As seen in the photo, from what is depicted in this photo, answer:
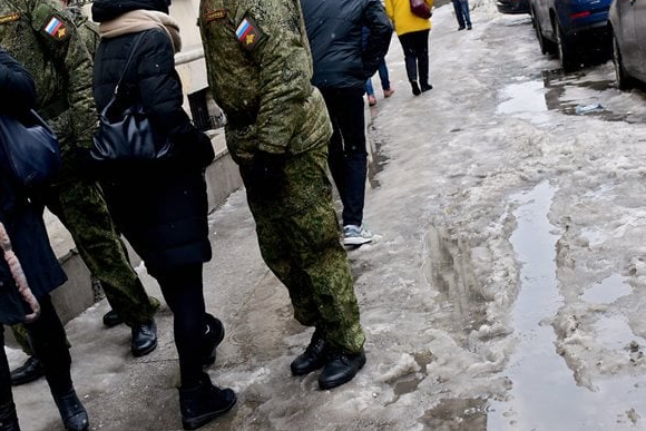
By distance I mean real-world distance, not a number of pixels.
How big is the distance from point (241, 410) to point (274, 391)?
0.19 meters

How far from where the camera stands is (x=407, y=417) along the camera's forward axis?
329cm

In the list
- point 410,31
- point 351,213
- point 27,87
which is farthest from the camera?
point 410,31

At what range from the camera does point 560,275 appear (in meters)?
4.48

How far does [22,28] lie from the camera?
13.4ft

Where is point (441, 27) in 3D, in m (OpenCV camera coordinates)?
(3.31, -5.27, 25.63)

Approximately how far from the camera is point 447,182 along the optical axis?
22.7 feet

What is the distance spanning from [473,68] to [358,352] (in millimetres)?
11449

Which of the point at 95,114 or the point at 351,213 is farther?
the point at 351,213

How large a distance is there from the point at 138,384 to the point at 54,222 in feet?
8.81

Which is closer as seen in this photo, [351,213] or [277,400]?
[277,400]

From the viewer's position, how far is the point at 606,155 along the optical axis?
21.9 feet

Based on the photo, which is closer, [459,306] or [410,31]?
[459,306]

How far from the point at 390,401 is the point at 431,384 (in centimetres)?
20

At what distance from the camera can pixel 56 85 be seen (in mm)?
4289

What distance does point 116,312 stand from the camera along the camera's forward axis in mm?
4681

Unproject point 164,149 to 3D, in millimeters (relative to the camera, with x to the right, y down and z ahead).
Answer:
(-594, -244, 3295)

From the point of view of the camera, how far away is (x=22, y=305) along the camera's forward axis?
10.4 feet

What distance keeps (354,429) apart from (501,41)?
1635cm

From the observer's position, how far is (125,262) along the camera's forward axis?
178 inches

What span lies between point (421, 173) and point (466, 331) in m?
3.51

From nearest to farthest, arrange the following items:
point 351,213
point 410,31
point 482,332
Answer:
point 482,332 → point 351,213 → point 410,31

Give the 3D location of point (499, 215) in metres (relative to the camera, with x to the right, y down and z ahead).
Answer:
(1.13, 0.01, 5.77)
